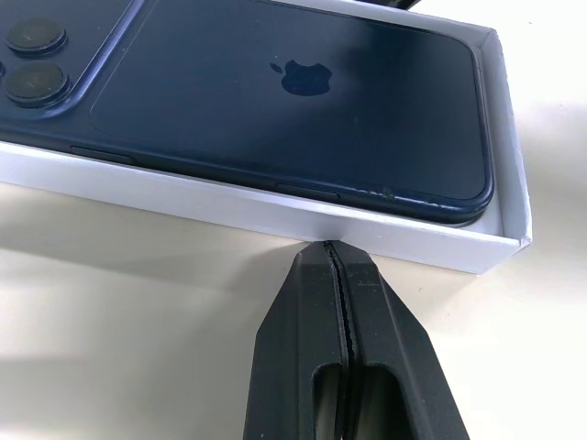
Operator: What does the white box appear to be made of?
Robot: Cardboard or stiff paper
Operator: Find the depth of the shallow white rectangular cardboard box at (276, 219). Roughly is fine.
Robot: Roughly 93 millimetres
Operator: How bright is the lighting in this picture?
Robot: The scene is brightly lit, with the pale surface looking washed out on the right and soft shadows on the left.
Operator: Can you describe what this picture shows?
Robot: A dark blue phone with an Apple logo lies back-up in a shallow white open box on a pale surface, with a black gripper in front of it.
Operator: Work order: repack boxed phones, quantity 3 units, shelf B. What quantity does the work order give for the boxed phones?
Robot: The work order gives a quantity of 3 units.
